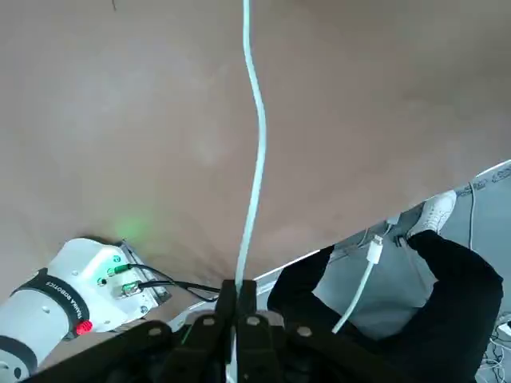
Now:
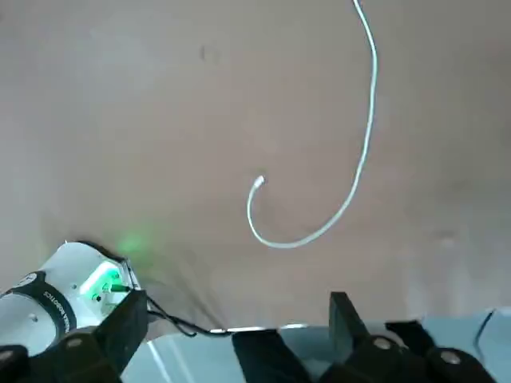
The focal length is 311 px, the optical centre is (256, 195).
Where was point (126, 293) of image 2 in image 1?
[130, 271]
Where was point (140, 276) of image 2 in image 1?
[143, 255]
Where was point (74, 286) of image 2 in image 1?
[76, 273]
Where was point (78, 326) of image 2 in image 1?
[91, 311]
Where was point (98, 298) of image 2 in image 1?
[103, 281]
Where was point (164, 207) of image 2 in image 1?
[136, 173]
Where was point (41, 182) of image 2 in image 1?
[26, 191]
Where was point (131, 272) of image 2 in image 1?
[132, 253]
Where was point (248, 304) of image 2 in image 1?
[249, 246]
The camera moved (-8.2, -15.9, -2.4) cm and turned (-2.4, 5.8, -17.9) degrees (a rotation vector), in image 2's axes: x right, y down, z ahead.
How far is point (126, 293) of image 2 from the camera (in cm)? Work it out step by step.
In image 1: (130, 271)
Lens distortion: small
With the camera's turn undone = (130, 271) rotated by (2.4, -5.8, 17.9) degrees = (77, 212)
Shift in y = 212 - 293 = -81 px
Pixels from centre = 212 - 195 = 17 px
Depth = (focal length × move down - pixels from centre × move ahead) / shift = (311 × (-15.9) - 17 × (-2.4)) / (-81) = (-4944.9 - (-40.8)) / (-81) = -4904.1 / (-81) = 60.5 cm
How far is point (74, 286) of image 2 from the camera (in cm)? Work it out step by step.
In image 1: (76, 273)
Lens distortion: small
With the camera's turn undone = (76, 273) rotated by (2.4, -5.8, 17.9) degrees = (18, 197)
Shift in y = 197 - 286 = -89 px
Pixels from centre = 197 - 195 = 2 px
Depth = (focal length × move down - pixels from centre × move ahead) / shift = (311 × (-15.9) - 2 × (-2.4)) / (-89) = (-4944.9 - (-4.8)) / (-89) = -4940.1 / (-89) = 55.5 cm
